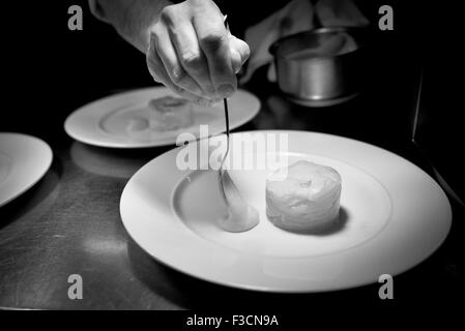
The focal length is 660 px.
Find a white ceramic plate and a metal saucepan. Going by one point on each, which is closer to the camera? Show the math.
White ceramic plate: at (282, 256), depth ≈ 58.8 cm
Metal saucepan: at (321, 65), depth ≈ 81.5 cm
Comparison: 58.8 < 81.5
Answer: white ceramic plate
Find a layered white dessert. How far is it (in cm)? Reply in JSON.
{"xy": [303, 198], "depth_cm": 62.3}
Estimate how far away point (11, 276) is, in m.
0.600
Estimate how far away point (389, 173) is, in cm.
65.8
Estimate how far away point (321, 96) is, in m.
0.844
